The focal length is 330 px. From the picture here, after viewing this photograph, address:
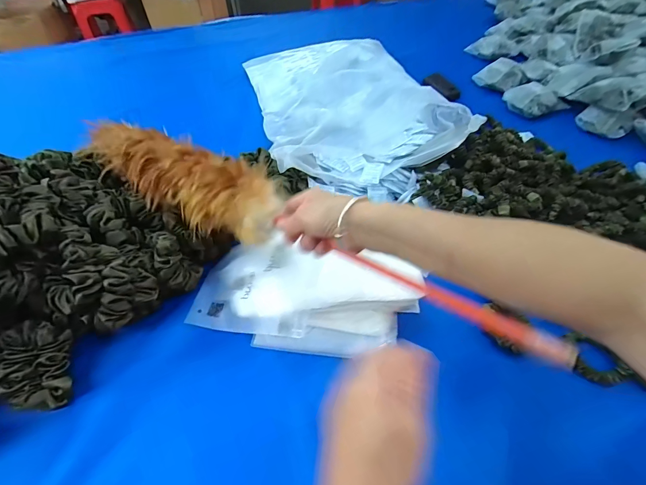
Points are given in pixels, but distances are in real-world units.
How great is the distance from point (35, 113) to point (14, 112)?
0.205 ft

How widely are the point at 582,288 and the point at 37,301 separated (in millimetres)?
567

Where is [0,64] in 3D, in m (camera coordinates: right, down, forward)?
(-1.147, -0.635, 1.182)

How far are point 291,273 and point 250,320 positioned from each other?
0.265 ft

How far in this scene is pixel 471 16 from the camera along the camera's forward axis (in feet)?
3.58

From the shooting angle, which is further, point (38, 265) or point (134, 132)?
point (134, 132)

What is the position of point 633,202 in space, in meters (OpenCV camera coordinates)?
(0.526, -0.068, 0.565)

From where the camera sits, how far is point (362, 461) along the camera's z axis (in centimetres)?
20.3

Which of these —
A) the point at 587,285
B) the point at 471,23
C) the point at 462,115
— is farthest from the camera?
the point at 471,23

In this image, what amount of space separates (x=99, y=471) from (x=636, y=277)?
0.54 meters

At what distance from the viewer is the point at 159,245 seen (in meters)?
0.43

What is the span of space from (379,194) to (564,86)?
1.830ft

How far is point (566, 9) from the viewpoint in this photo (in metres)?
0.90

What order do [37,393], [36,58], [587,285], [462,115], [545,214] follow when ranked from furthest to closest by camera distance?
[36,58] > [462,115] > [545,214] > [37,393] > [587,285]

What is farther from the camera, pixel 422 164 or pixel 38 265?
pixel 422 164

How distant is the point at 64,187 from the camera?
478 mm

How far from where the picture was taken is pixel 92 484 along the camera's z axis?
1.197ft

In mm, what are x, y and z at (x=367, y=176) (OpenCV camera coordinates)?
(77, -113, 571)

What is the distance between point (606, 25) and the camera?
809 millimetres

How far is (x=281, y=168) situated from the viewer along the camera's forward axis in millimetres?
539

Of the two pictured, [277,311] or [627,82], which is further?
[627,82]

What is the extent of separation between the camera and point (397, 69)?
801 mm

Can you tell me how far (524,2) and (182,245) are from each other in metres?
1.37
